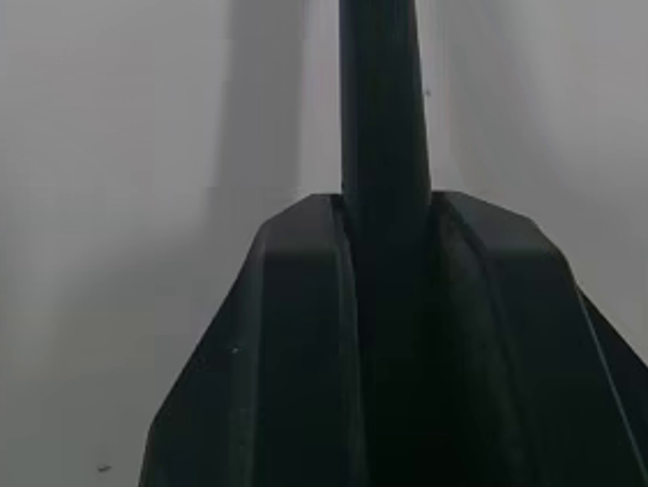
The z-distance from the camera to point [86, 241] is 0.12 m.
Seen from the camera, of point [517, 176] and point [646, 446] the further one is point [517, 176].
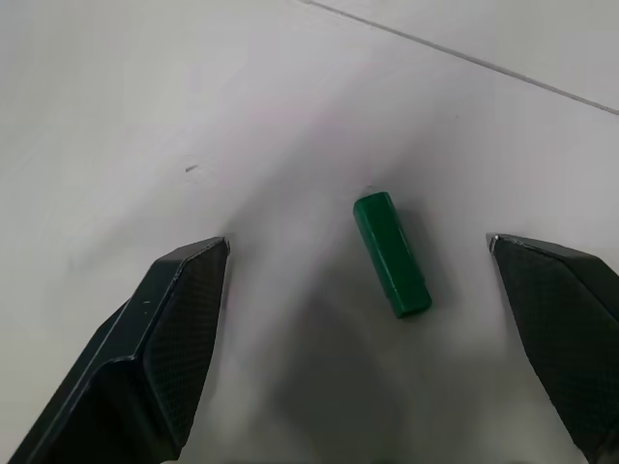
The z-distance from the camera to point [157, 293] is 0.07 m.
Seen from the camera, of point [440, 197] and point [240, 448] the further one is point [440, 197].
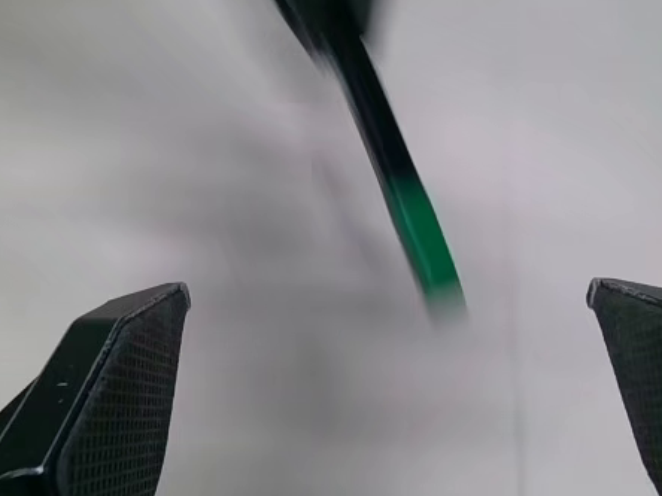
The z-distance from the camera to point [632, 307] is 0.09 m.
